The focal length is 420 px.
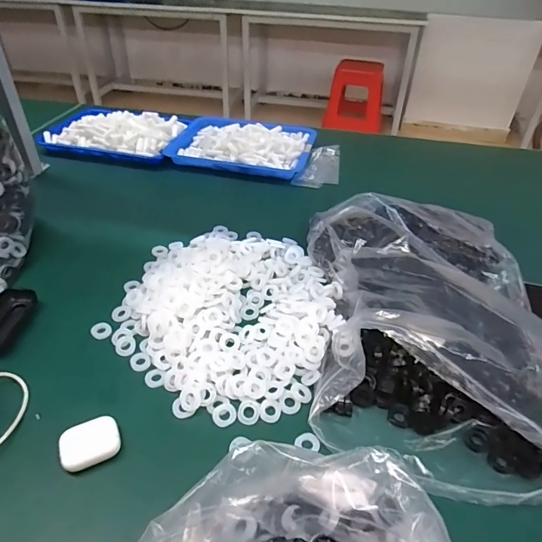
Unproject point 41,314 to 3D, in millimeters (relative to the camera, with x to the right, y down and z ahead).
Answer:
(-328, 62, 599)

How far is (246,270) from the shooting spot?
658mm

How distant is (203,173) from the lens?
102.3 cm

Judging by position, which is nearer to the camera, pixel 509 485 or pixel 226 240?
pixel 509 485

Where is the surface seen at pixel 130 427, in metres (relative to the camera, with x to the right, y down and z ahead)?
(-0.158, 0.176, 0.474)

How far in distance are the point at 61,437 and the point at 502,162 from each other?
1275 mm

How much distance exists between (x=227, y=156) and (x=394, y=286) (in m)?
0.594

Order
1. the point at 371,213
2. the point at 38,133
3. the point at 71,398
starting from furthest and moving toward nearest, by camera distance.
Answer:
1. the point at 38,133
2. the point at 371,213
3. the point at 71,398

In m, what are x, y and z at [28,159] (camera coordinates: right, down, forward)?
(-0.515, -0.237, 0.891)

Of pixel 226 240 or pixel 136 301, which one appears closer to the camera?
pixel 136 301

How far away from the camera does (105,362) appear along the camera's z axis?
53.8 cm

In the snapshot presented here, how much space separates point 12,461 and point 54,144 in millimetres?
814

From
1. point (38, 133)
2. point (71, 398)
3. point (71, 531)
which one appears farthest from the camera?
point (38, 133)

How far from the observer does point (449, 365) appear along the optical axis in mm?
388

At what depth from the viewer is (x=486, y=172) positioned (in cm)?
124.0

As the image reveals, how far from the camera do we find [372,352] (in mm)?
543

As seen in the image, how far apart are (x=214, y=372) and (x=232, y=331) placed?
0.083 metres

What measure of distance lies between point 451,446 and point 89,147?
3.159ft

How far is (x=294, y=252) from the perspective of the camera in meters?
0.713

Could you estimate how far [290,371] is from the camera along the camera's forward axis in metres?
0.524

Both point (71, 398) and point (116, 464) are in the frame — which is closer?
point (116, 464)

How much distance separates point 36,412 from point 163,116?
874 millimetres

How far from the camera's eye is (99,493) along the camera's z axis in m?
0.421
